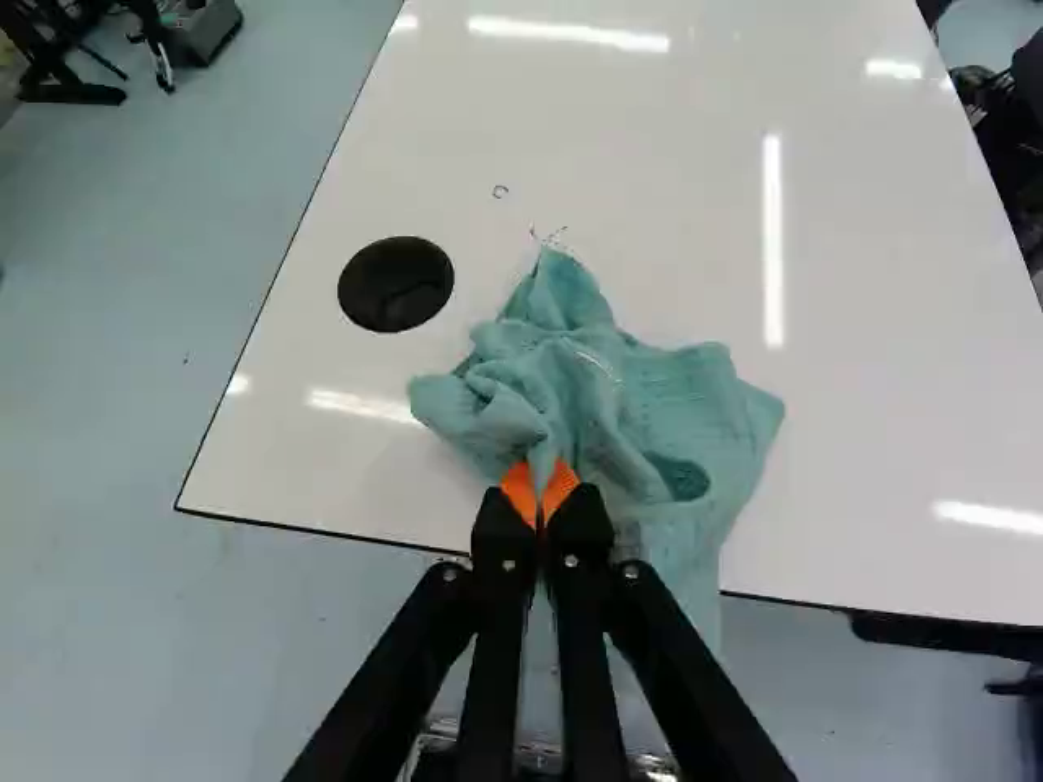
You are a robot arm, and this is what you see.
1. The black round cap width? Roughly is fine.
89 millimetres.
